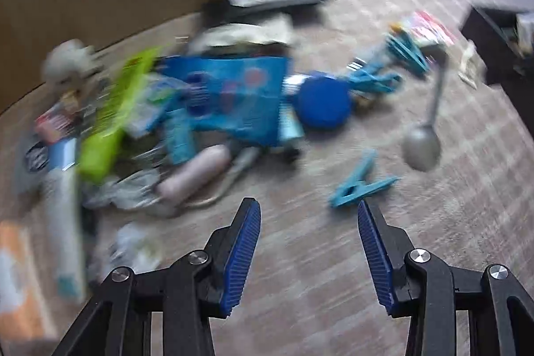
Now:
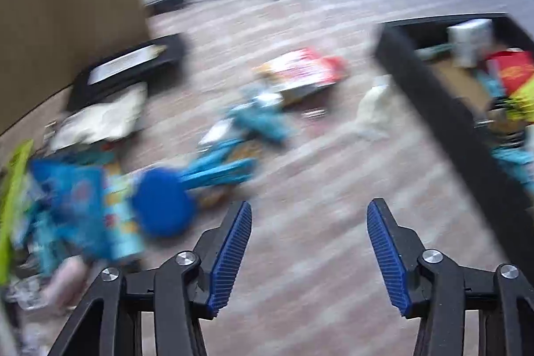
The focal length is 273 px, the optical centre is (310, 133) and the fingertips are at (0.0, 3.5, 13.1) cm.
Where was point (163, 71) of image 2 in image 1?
[302, 9]
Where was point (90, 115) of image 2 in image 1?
[243, 26]
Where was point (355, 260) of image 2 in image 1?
[468, 164]
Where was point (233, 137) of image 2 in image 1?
[384, 59]
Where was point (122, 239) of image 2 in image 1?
[286, 124]
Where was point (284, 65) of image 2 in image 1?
[410, 21]
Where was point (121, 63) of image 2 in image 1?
out of view
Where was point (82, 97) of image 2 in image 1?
[223, 17]
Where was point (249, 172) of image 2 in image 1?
[395, 87]
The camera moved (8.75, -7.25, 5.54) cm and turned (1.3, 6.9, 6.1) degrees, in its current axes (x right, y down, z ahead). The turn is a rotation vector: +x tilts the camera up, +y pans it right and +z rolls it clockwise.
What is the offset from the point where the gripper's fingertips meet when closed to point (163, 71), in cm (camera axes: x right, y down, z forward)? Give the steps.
Same point in image 1: (302, 9)
Lens distortion: too large to triangulate
Depth ≈ 23.0 cm
Right of the camera ≈ -14.1 cm
Down from the camera ≈ -6.0 cm
Offset = (right, down, depth) − fingertips = (-14.1, -6.0, 23.0) − (0.0, 3.5, 13.1) = (-14.1, -9.5, 9.9) cm
Is that point where the fingertips would close? no
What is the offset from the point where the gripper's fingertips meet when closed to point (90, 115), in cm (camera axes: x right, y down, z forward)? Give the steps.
Same point in image 1: (243, 26)
Lens distortion: too large to triangulate
Depth ≈ 18.0 cm
Right of the camera ≈ -19.2 cm
Down from the camera ≈ -1.6 cm
Offset = (right, down, depth) − fingertips = (-19.2, -1.6, 18.0) − (0.0, 3.5, 13.1) = (-19.2, -5.1, 4.9) cm
Is that point where the fingertips would close? no
